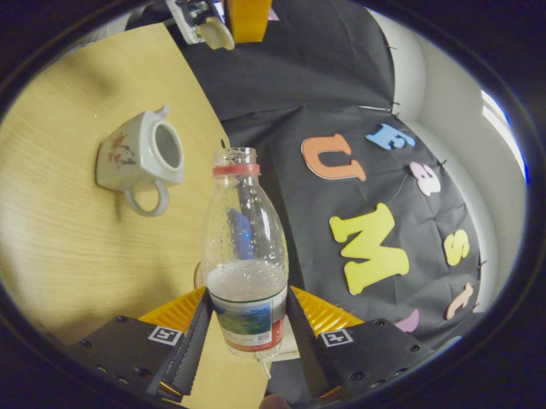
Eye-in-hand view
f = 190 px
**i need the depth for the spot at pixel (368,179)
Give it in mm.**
816 mm.

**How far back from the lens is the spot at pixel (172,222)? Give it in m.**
0.267 m.

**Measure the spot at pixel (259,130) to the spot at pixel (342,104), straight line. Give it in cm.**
74.6 cm.

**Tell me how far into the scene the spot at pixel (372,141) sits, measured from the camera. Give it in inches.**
38.5 in.

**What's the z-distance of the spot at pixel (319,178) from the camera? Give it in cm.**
81.1 cm.

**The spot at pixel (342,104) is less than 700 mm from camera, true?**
Nope.

